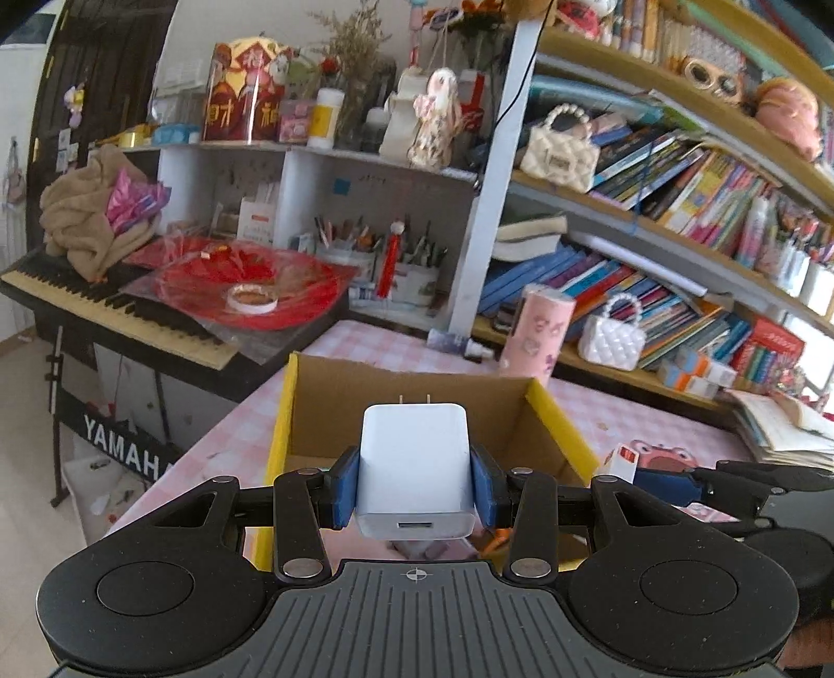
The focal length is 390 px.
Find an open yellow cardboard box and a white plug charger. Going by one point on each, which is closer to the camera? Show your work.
Open yellow cardboard box: at (281, 417), depth ≈ 24.5 cm
White plug charger: at (414, 463), depth ≈ 13.4 cm
Compare the depths: 13.4 < 24.5
Closer to the camera: white plug charger
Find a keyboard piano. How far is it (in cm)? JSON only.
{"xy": [114, 308], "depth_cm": 52.2}
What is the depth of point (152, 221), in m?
0.74
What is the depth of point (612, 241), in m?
0.68
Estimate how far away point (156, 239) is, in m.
0.73
